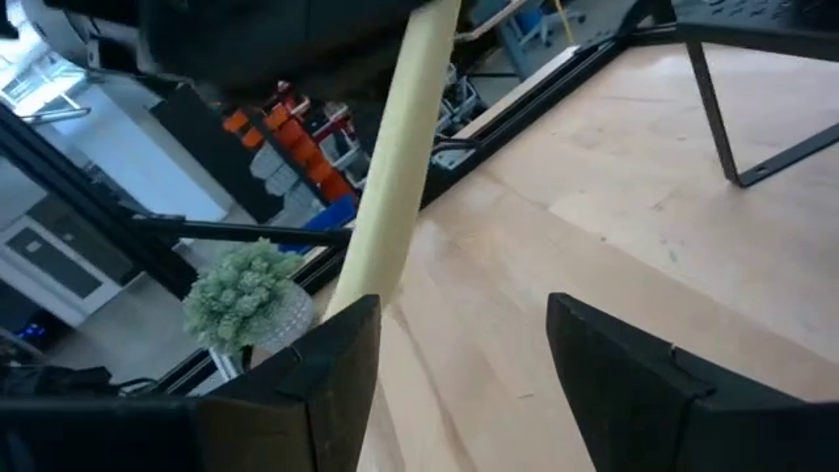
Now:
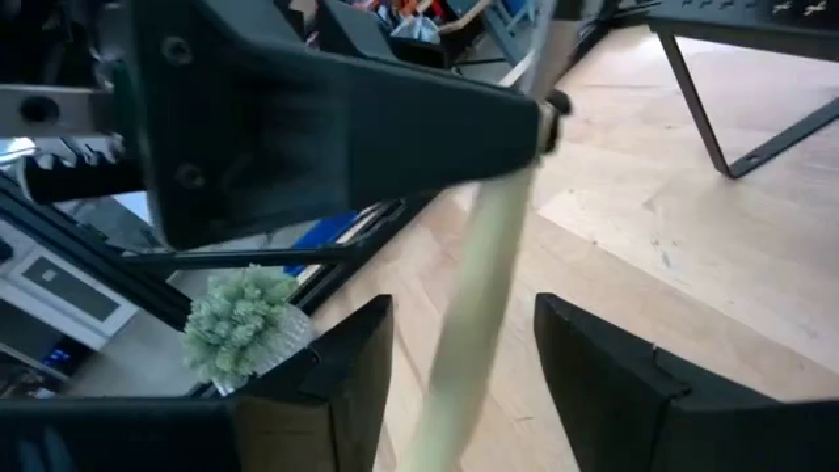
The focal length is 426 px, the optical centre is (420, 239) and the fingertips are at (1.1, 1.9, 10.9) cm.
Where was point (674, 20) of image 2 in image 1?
[704, 26]
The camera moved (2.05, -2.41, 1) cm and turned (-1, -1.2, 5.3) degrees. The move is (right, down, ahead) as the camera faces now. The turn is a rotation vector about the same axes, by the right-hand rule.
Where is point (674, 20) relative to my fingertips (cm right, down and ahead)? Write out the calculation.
Match in image 1: (704, 26)
Lens distortion: small
Corrected for the turn = (704, 26) rotated by (1, 1.2, -5.3) degrees = (698, -13)
Shift in y = -13 − 20 = -33 px
Pixels from centre = -13 − 239 = -252 px
Depth = (focal length × move down − pixels from centre × move ahead) / shift = (426 × (-2.41) − (-252) × 1) / (-33) = (-1026.66 − (-252)) / (-33) = -774.66 / (-33) = 23.5 cm
Right of the camera ≈ 14.2 cm
Down from the camera ≈ -12.2 cm
From the fingertips = (right, down, depth) − fingertips = (14.2, -12.2, 23.5) − (1.1, 1.9, 10.9) = (13.1, -14.1, 12.6) cm
Between the fingers? no
